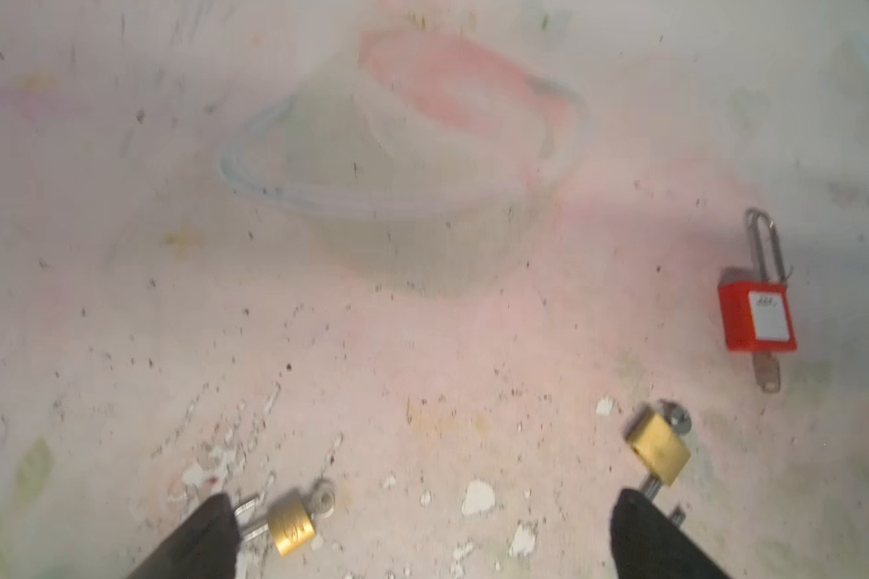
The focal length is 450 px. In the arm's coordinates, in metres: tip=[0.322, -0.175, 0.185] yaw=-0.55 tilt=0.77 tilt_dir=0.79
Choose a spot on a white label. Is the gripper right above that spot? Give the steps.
White label: pixel (766, 304)
Spot straight below the gripper: (346, 434)
Error right in the picture: about 0.290 m
Error up in the picture: about 0.077 m
Picture right, in the arm's axes = (cos(yaw), sin(yaw)) = (cos(-0.55), sin(-0.55)) = (0.853, -0.523)
Picture up, in the arm's axes = (-sin(yaw), cos(yaw)) = (0.523, 0.853)
Move = error right * picture right + error up * picture up = 0.290 * (0.853, -0.523) + 0.077 * (0.523, 0.853) = (0.288, -0.086) m
New position = tip + move = (0.322, -0.175) + (0.288, -0.086) = (0.610, -0.261) m
Length of the move = sqrt(0.288^2 + (-0.086)^2) = 0.301 m
Lined up (within 0.02 m)? 0.301 >= 0.02, so no
